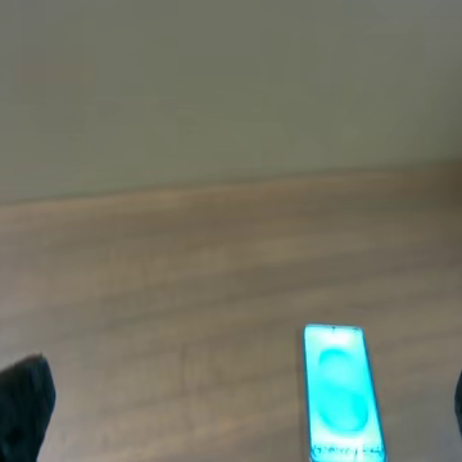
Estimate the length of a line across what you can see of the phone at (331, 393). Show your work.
Physical size ≈ 6.9 cm
Edges: (306, 395), (373, 391)
Size in pixels = √((373 - 306)² + (395 - 391)²) = 67 px
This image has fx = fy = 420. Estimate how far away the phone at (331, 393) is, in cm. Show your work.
Distance from the camera = focal length × physical size / size in pixels = 420 × 6.9 / 67 = 43.3 cm
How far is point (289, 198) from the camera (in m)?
0.647
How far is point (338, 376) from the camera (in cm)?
42.4
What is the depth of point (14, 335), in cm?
42.9
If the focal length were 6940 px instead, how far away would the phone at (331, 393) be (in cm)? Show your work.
Distance from the camera = focal length × physical size / size in pixels = 6940 × 6.9 / 67 = 714.7 cm
